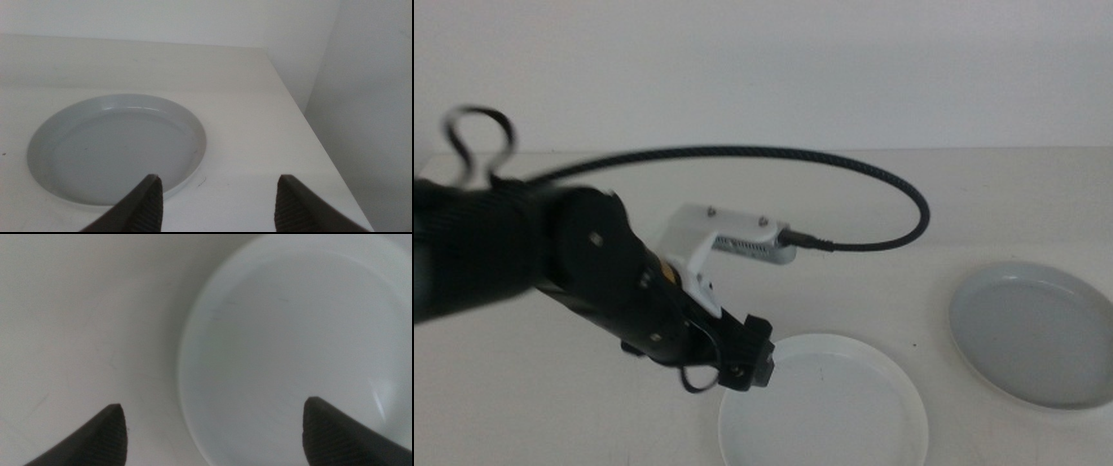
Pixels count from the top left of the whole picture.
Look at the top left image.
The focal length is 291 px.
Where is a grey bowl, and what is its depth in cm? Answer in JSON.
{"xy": [116, 145], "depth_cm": 33.9}
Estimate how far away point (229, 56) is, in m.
0.587
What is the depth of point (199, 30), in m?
0.610
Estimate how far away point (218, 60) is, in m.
0.568
